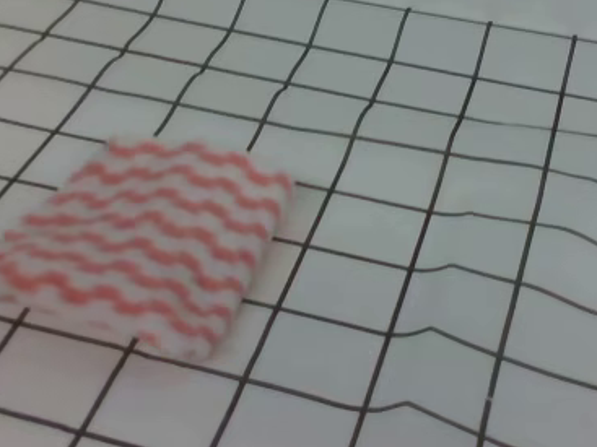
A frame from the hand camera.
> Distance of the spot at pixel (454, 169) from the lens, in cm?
46.3 centimeters.
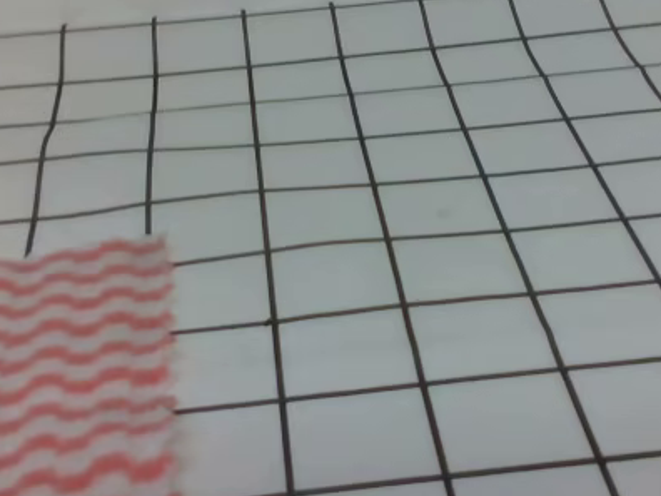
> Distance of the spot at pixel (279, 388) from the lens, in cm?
34.3 centimeters.
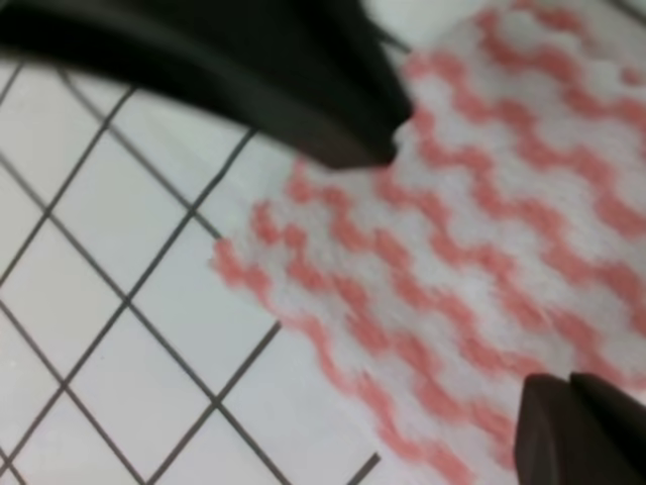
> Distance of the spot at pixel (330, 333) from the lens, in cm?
16.9 centimeters.
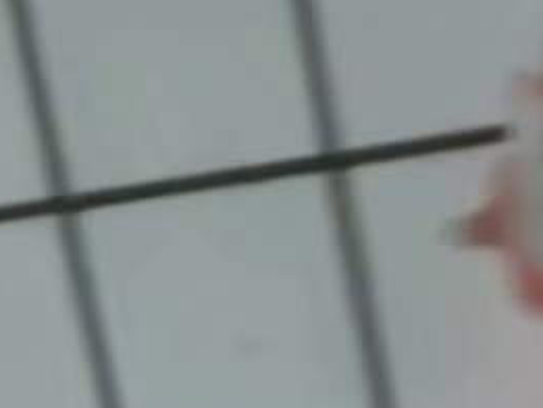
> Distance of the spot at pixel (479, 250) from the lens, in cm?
18.3 centimeters.
